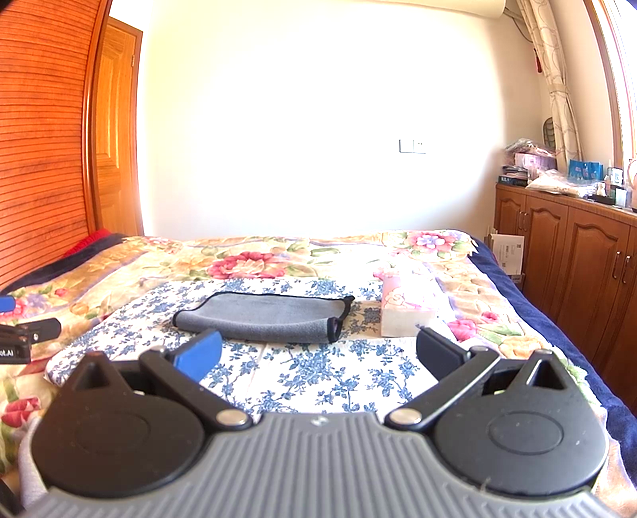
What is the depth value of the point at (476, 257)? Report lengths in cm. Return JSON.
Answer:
{"estimate_cm": 88}
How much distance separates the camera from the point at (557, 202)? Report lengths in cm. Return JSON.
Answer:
{"estimate_cm": 98}
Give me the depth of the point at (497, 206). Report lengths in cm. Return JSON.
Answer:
{"estimate_cm": 163}
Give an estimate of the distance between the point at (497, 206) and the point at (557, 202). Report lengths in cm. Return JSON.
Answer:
{"estimate_cm": 66}
